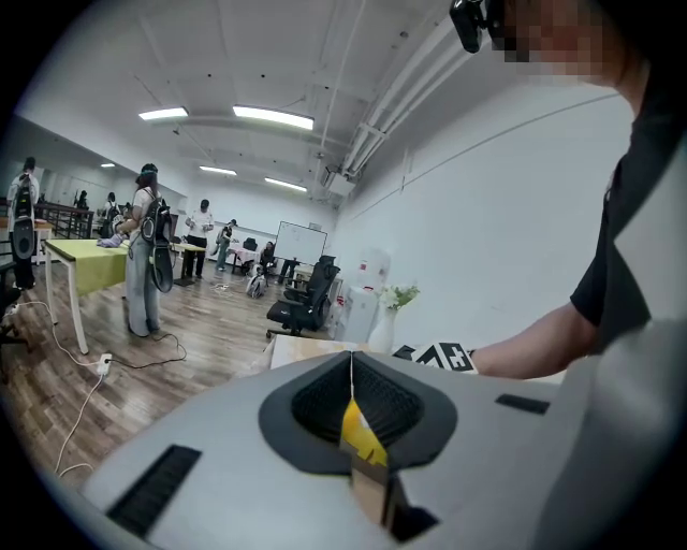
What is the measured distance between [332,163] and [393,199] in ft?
8.288

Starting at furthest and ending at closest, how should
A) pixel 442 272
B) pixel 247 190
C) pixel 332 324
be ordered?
pixel 247 190 → pixel 332 324 → pixel 442 272

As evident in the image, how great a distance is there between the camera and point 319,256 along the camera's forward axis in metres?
4.073

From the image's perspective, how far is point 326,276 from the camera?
5.664 ft

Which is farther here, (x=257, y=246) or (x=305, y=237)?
(x=257, y=246)

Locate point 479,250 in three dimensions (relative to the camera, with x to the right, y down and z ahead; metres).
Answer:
(0.816, -0.144, 0.824)

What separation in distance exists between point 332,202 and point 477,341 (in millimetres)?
5455

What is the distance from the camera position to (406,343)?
4.105 feet

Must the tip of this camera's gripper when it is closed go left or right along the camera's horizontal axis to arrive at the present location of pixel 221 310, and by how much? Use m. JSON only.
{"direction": "left", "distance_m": 1.862}

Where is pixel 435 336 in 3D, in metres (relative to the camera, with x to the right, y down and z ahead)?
(0.622, 0.435, 1.006)

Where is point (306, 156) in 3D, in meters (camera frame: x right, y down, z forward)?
(-0.986, -2.972, 3.497)

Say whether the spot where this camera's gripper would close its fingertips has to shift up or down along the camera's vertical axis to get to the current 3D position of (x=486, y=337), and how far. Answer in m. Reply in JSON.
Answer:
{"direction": "down", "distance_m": 0.291}

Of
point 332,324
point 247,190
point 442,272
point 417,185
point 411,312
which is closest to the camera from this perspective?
point 442,272

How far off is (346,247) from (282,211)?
9.898ft

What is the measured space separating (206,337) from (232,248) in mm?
3774

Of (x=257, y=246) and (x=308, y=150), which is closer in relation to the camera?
(x=308, y=150)

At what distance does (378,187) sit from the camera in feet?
8.106

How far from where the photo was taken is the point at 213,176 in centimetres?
421.5

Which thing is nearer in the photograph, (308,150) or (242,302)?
(242,302)

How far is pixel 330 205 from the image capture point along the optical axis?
5.375m

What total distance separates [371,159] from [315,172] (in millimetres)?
1871

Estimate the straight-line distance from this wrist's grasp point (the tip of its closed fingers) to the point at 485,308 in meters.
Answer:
0.995

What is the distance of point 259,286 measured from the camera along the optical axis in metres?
3.040

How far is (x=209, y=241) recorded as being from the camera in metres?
4.584

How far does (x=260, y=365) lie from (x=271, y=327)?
174.8 centimetres

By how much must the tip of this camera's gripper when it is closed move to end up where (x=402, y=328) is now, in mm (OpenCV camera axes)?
(488, 422, 1241)

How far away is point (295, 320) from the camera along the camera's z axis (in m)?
1.461
